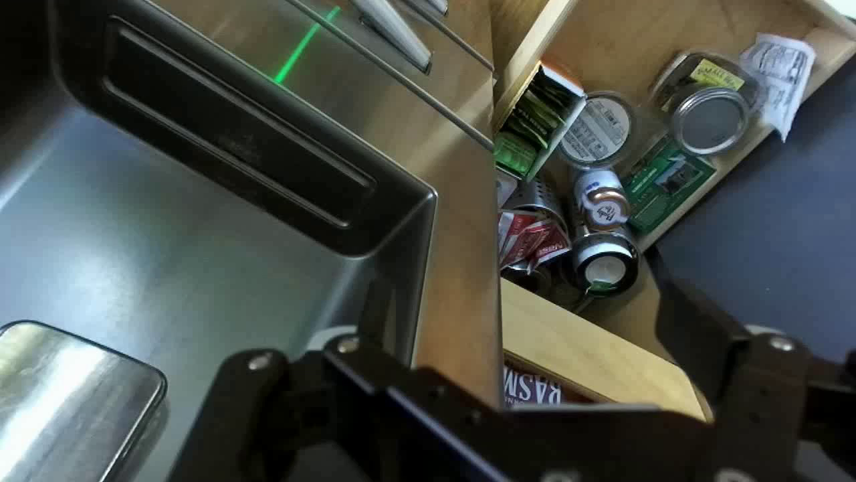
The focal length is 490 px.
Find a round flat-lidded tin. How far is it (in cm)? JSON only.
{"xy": [596, 139], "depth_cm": 69.5}
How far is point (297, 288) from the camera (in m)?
0.314
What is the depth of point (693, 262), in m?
0.695
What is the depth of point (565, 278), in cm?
76.6
